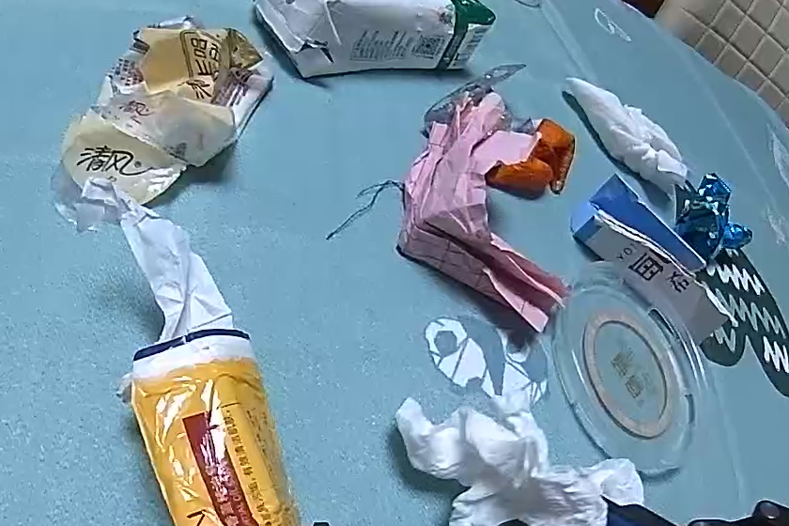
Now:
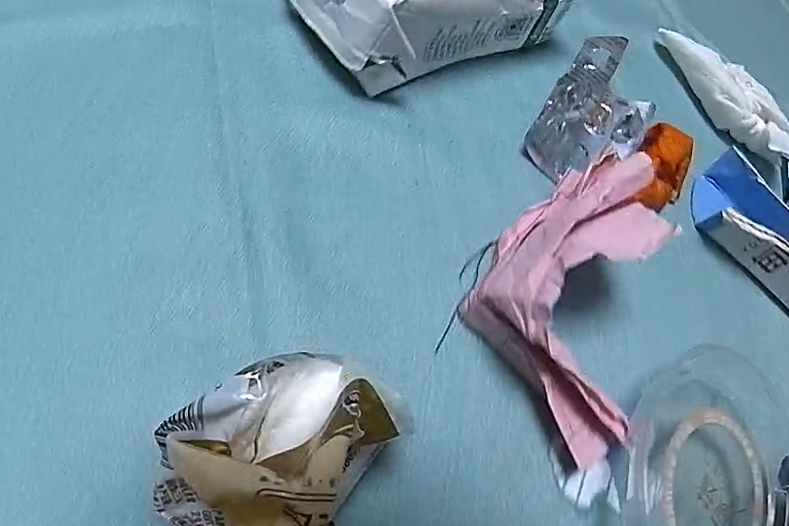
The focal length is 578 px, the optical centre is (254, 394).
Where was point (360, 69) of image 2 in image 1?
[297, 51]
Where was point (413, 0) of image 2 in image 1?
[344, 1]
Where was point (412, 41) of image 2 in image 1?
[340, 34]
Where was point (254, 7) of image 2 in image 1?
[230, 13]
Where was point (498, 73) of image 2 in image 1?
[414, 82]
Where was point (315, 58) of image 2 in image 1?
[269, 50]
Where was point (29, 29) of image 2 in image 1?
out of view
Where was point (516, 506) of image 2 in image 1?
[392, 365]
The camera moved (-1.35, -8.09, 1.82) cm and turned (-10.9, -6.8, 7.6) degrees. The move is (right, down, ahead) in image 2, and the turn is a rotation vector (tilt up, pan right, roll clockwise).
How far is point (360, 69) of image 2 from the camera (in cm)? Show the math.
In image 1: (297, 51)
Lens distortion: too large to triangulate
Depth by eye ~ 15.9 cm
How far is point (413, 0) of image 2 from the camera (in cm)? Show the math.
In image 1: (344, 1)
Lens distortion: too large to triangulate
Depth by eye ~ 13.7 cm
